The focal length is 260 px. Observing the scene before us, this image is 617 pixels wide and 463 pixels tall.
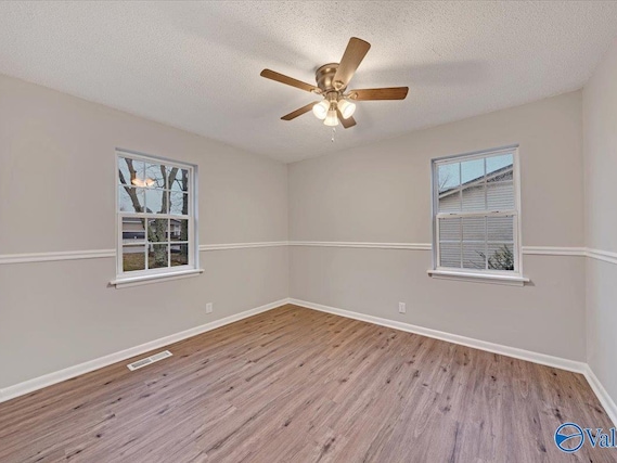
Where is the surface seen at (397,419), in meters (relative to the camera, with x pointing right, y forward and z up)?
(0.61, 1.71, -1.26)

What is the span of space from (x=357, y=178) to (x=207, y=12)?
2542 millimetres

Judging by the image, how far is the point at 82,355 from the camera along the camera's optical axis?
241 cm

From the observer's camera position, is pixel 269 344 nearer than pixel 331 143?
Yes

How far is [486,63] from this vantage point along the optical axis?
182cm

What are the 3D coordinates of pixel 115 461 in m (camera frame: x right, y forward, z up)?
(-1.06, 1.48, -1.27)

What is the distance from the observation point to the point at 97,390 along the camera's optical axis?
214cm

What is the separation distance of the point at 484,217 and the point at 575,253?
78 cm

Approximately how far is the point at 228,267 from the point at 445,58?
10.7ft

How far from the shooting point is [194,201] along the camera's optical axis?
3321 mm

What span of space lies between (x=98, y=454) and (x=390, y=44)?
3.05 m

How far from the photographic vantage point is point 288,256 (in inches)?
178

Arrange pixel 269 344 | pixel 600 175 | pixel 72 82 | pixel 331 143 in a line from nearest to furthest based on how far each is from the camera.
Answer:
1. pixel 600 175
2. pixel 72 82
3. pixel 269 344
4. pixel 331 143

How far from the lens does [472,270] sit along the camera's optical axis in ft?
9.11

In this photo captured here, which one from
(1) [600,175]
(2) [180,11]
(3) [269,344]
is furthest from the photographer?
(3) [269,344]

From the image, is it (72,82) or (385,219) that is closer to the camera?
(72,82)

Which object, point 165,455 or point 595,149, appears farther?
point 595,149

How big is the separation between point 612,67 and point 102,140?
4070 mm

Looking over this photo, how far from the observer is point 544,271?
90.3 inches

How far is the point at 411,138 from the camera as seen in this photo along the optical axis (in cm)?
309

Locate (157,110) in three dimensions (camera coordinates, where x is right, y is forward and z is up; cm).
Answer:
(-148, 263, 120)

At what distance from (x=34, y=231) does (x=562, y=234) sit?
452 cm

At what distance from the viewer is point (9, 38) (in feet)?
5.60
